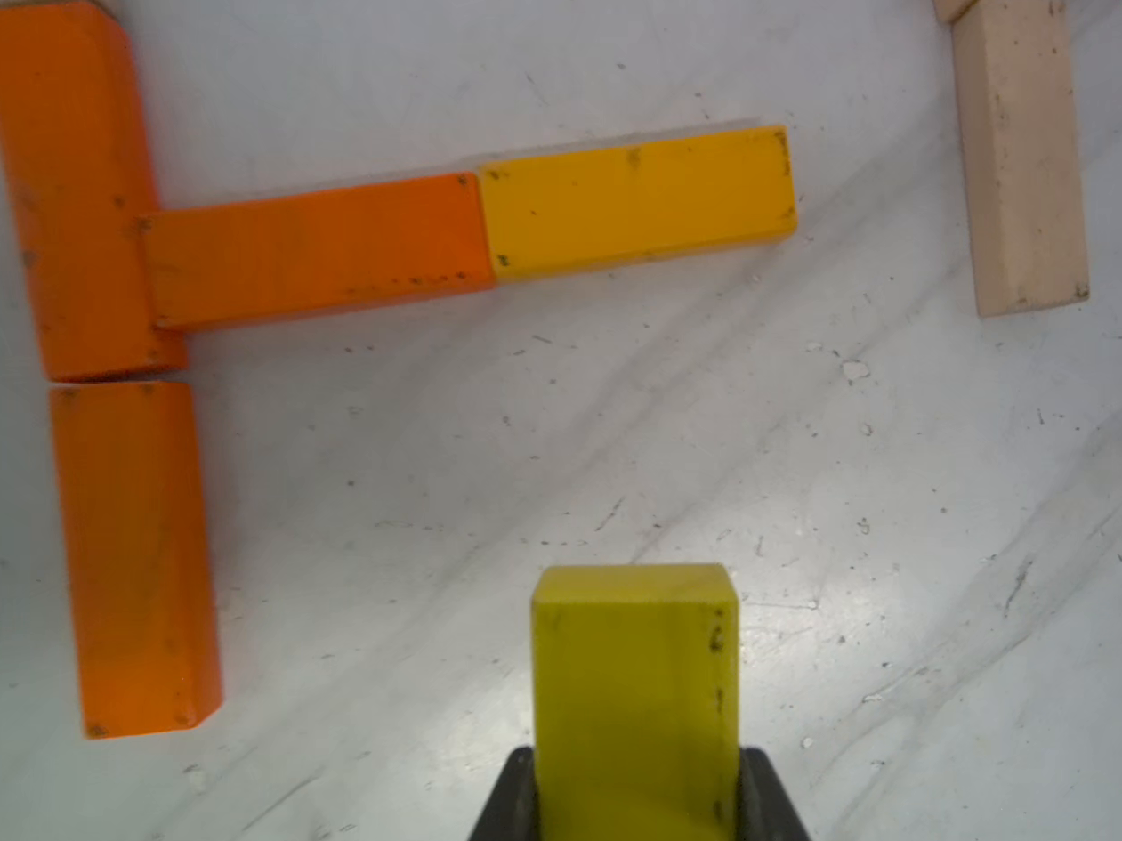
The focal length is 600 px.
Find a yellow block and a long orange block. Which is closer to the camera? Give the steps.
Yellow block: pixel (638, 755), depth ≈ 8.1 cm
Long orange block: pixel (383, 243), depth ≈ 16.2 cm
Comparison: 8.1 < 16.2
Closer to the camera: yellow block
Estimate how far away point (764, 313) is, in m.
0.187
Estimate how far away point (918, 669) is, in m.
0.198
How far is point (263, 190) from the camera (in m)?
0.171
